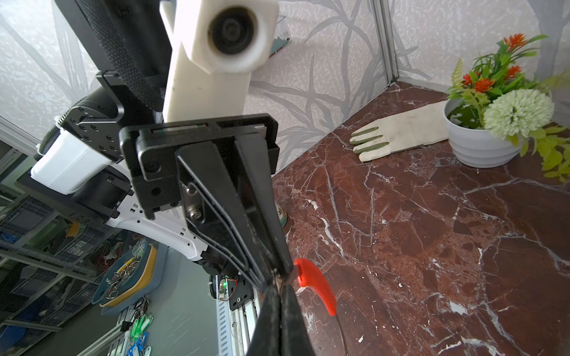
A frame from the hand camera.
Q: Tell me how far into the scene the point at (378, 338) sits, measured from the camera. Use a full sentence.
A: The point at (378, 338) is at a depth of 340 millimetres.
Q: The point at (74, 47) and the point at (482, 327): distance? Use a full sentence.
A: The segment joining the point at (74, 47) and the point at (482, 327) has a length of 949 millimetres.
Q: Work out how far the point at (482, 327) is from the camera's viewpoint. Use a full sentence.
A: The distance from the camera to the point at (482, 327) is 290 millimetres.
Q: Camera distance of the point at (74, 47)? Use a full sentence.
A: From where the picture was taken, the point at (74, 47) is about 481 millimetres away.
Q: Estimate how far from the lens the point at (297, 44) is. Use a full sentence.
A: The camera is separated from the point at (297, 44) by 622 millimetres.
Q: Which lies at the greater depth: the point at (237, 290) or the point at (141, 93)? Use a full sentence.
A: Ranking the point at (237, 290) and the point at (141, 93) by depth, the farther comes out as the point at (237, 290).
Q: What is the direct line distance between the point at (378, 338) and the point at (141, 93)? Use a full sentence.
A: A string stretched from the point at (378, 338) to the point at (141, 93) would measure 461 millimetres.
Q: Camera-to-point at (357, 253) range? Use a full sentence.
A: The camera is separated from the point at (357, 253) by 439 millimetres.
